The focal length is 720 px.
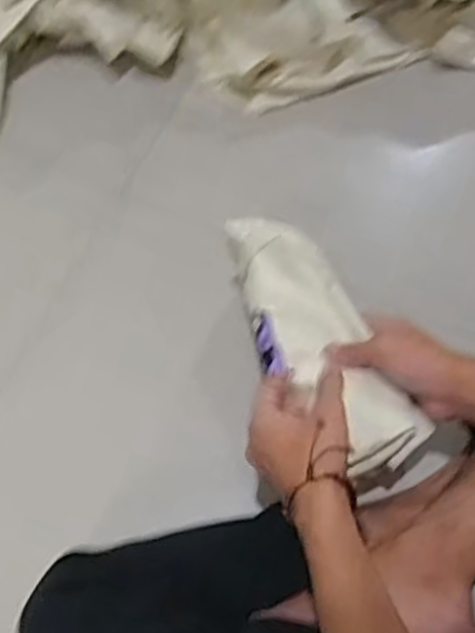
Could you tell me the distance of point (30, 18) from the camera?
88.8 cm

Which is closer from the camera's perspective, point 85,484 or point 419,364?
point 419,364

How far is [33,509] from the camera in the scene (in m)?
0.678

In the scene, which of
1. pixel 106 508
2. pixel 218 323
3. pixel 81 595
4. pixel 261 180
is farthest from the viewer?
pixel 261 180

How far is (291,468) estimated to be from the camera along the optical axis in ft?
1.698

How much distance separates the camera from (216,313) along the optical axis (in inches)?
30.62

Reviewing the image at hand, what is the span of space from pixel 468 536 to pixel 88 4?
2.264 ft

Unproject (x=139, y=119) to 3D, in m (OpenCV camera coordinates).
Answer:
(-0.110, -0.215, 0.884)

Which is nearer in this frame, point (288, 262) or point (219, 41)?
point (288, 262)

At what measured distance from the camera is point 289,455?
52.3 cm

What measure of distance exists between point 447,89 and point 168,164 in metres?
0.337

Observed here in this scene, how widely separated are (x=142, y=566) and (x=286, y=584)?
12.3cm

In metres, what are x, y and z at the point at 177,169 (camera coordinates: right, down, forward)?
(-0.066, -0.157, 0.864)

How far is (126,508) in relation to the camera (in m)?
0.685

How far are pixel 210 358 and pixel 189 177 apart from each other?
227 mm

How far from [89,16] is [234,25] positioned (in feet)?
0.524

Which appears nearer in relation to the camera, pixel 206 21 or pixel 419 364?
pixel 419 364

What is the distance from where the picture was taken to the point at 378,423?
622 millimetres

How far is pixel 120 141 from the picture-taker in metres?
0.868

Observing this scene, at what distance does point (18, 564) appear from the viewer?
660 mm

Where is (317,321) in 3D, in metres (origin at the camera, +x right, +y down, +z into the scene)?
(0.074, 0.009, 0.672)

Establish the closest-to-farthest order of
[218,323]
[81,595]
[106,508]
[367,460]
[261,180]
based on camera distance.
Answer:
[81,595] < [367,460] < [106,508] < [218,323] < [261,180]

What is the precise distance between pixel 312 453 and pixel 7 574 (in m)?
0.338
